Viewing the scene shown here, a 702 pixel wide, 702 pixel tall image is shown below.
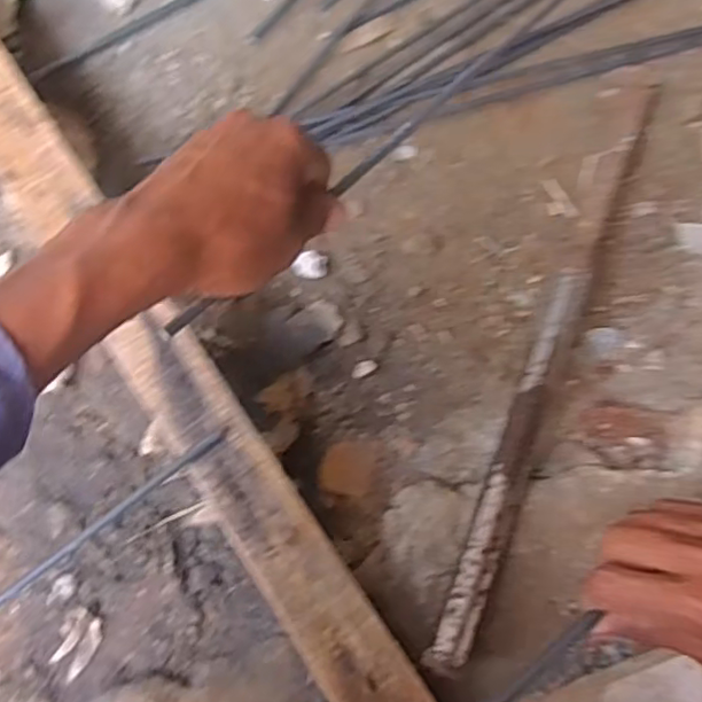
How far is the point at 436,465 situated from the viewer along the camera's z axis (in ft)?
1.860

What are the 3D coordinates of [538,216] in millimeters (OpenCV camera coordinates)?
(166, -124, 661)

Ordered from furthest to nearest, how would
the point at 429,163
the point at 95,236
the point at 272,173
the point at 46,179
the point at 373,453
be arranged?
the point at 429,163 > the point at 373,453 > the point at 46,179 > the point at 272,173 > the point at 95,236

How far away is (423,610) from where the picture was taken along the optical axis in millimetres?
503

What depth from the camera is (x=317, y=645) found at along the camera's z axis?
0.460 metres

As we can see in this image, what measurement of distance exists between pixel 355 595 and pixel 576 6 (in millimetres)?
571

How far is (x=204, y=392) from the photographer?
477mm

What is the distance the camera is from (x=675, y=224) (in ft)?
2.201

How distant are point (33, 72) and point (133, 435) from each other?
32.7 centimetres

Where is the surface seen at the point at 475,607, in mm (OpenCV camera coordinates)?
(79, 171, 480)

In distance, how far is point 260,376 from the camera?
1.895 ft

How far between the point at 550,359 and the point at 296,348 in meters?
0.199

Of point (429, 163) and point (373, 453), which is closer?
point (373, 453)

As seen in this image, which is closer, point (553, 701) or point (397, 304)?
point (553, 701)

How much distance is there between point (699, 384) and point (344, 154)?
363 millimetres

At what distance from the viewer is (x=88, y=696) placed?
481 mm

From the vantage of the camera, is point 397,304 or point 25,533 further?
point 397,304

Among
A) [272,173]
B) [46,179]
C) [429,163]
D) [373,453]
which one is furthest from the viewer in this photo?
[429,163]

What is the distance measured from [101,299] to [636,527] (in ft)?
1.073

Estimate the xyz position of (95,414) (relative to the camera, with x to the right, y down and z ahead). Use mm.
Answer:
(-207, 52, 531)

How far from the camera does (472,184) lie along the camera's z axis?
649 mm

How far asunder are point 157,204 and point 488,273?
422 mm

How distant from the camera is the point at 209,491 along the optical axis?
0.465 meters
